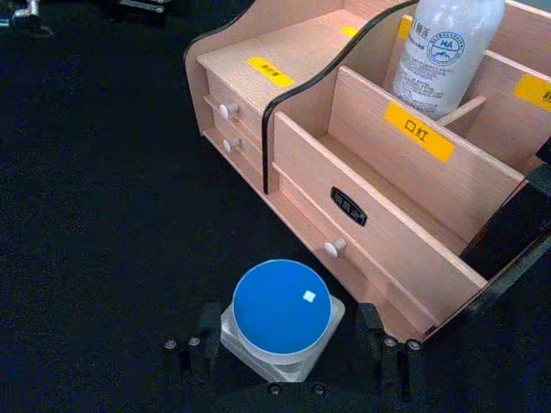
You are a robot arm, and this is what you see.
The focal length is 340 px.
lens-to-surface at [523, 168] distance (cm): 22.5
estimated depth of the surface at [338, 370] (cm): 21.7
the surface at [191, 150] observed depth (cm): 33.7
